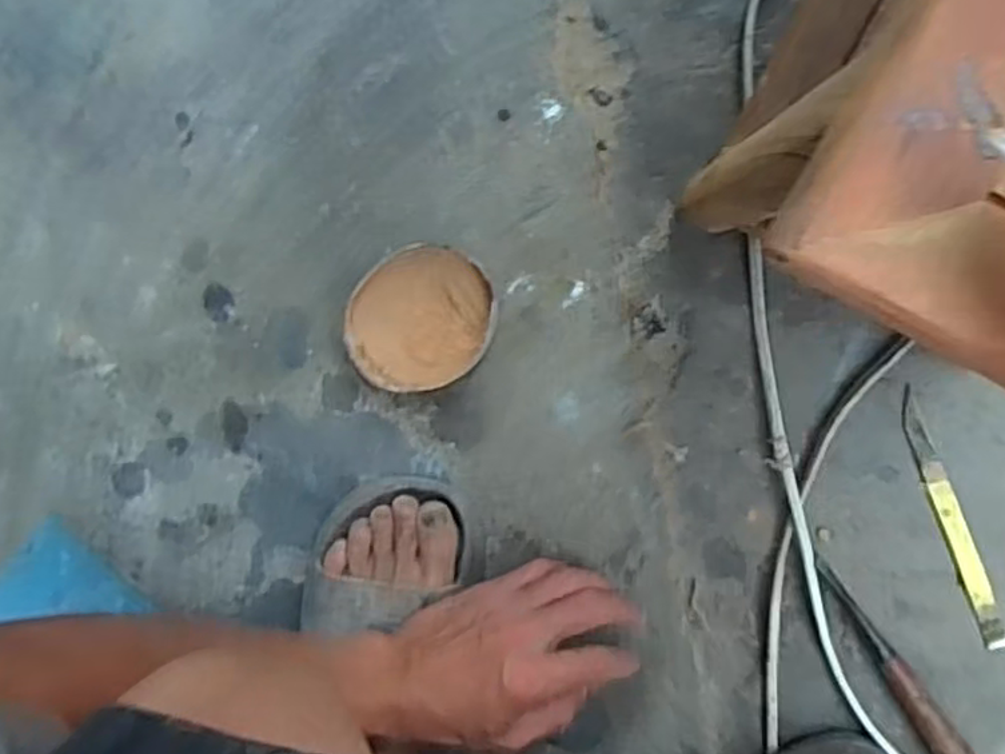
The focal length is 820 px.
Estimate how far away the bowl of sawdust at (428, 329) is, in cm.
54.3
